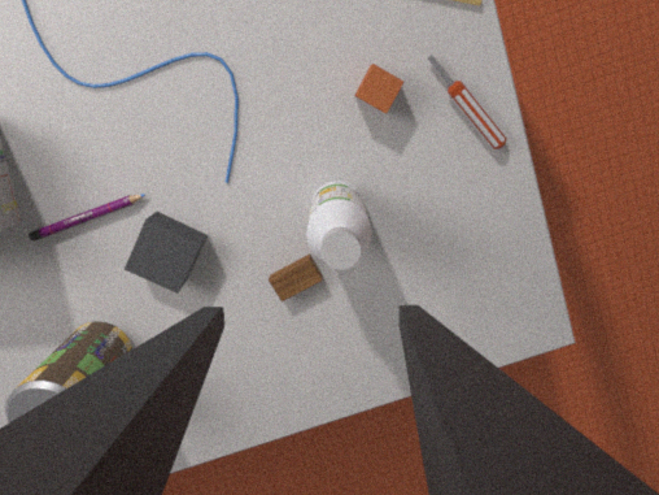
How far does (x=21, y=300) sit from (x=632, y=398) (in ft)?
4.718

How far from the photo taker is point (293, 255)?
1.734 feet

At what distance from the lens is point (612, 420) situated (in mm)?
1363

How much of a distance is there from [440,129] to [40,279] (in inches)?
17.18

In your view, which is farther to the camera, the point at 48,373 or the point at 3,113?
the point at 3,113

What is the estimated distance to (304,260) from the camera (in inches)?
20.26

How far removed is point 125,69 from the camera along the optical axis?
473 mm

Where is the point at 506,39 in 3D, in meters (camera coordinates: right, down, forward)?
(0.382, -0.448, 1.067)

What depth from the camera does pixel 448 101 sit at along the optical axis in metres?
0.481

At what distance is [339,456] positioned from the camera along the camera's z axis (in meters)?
1.393

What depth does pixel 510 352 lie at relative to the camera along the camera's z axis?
56.4cm

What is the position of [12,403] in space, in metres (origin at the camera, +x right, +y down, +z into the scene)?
(-0.267, 0.131, 0.439)

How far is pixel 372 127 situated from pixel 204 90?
164 millimetres

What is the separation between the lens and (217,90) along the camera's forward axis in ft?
1.569

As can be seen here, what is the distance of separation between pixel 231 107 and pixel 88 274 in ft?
0.756
